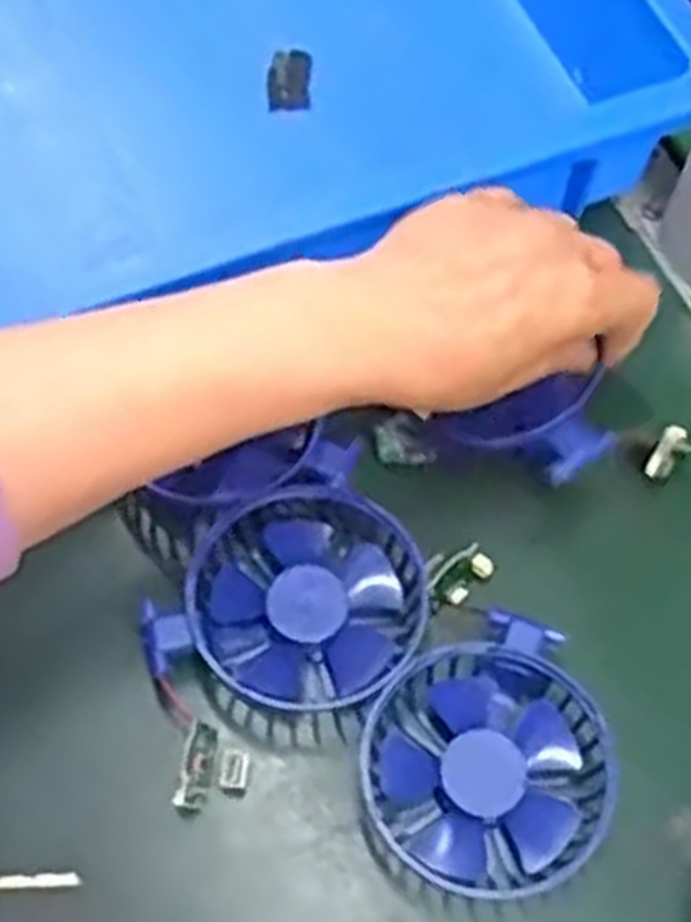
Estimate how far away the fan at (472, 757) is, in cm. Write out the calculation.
Opposite edges: (496, 609), (496, 905)
Real size ≈ 10.8 cm
Size in pixels = 905 - 609 = 296 px
Focal length ≈ 1220 px
Distance from the camera = focal length * real size / size in pixels = 1220 * 10.8 / 296 = 44.5 cm
